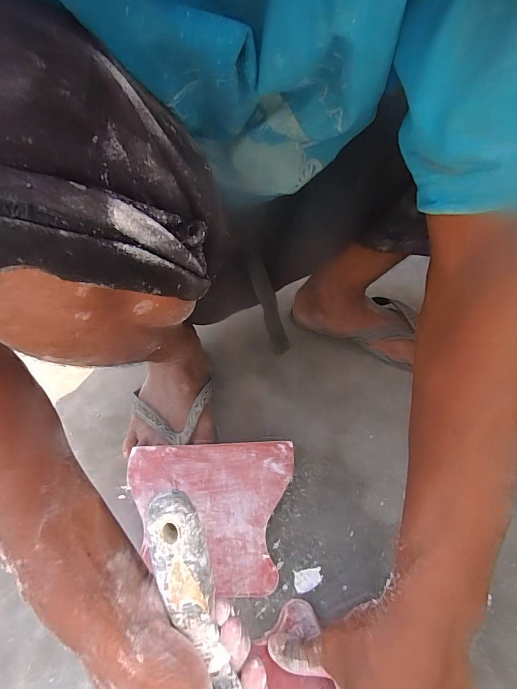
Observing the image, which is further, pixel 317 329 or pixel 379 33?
pixel 317 329

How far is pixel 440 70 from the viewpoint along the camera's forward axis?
160mm

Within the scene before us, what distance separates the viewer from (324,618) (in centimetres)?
29.6

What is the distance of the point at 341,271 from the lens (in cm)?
48.0

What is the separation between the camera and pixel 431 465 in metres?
0.218

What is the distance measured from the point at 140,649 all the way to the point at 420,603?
157 millimetres

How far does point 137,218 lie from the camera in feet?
0.494

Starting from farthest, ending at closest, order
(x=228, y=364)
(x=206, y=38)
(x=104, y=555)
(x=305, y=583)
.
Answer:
1. (x=228, y=364)
2. (x=305, y=583)
3. (x=104, y=555)
4. (x=206, y=38)

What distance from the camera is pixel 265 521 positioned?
34.3 centimetres

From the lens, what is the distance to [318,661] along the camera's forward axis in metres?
0.251

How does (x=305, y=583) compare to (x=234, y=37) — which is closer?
(x=234, y=37)

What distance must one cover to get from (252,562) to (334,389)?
0.743 ft

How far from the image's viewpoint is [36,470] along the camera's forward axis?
0.228 metres

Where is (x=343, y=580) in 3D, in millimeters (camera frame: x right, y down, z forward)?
(72, 199, 316)

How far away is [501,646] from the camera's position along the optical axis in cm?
27.6

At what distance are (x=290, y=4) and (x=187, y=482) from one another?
1.189 ft

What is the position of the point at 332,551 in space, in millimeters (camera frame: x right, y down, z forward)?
(66, 185, 335)

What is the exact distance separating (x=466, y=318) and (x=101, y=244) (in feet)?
0.599

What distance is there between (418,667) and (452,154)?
0.906 feet

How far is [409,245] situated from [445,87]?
25.8 cm

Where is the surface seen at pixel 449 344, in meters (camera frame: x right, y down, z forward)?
(0.107, 0.000, 0.211)

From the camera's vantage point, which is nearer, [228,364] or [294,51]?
[294,51]

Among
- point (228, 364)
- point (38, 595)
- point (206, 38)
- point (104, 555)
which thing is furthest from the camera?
point (228, 364)
